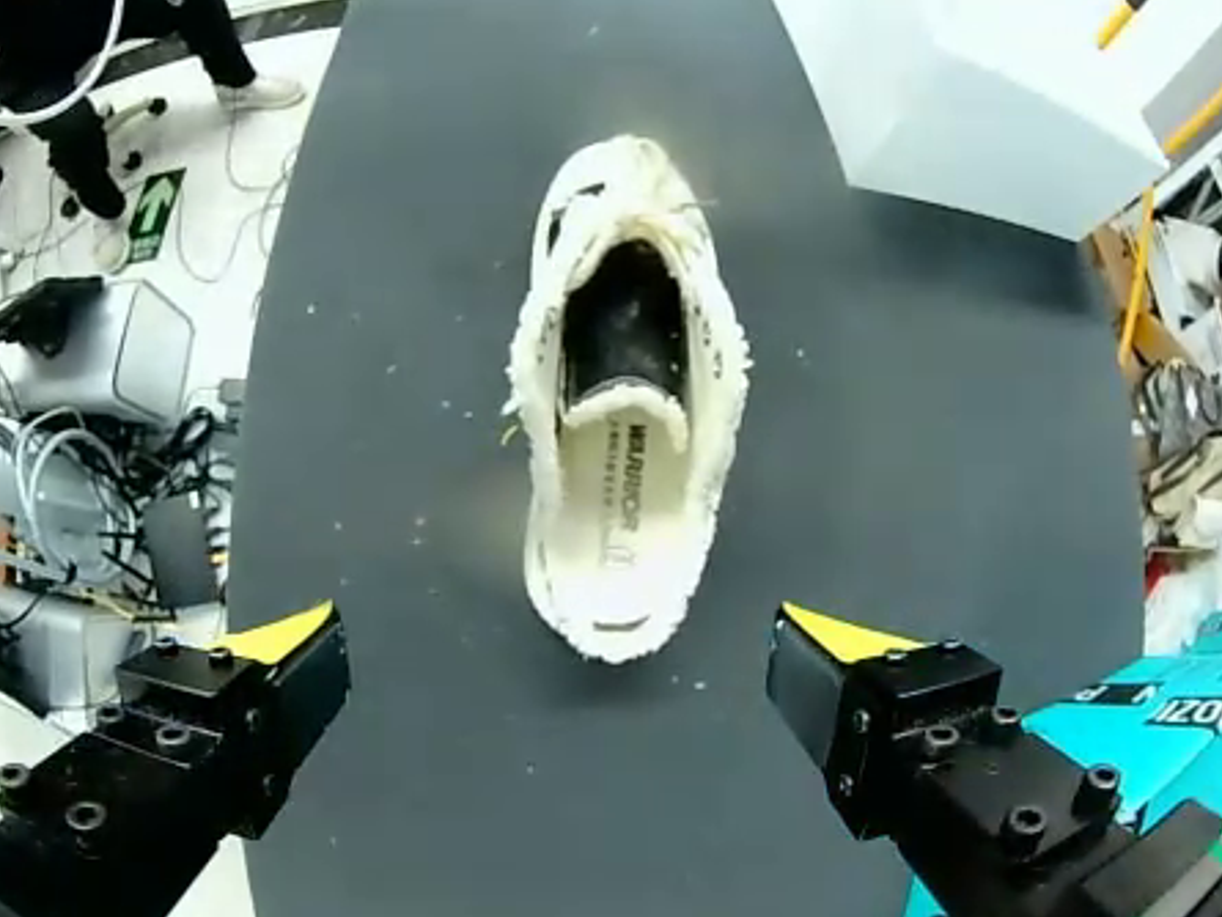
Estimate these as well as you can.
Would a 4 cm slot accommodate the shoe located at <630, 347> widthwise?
No.
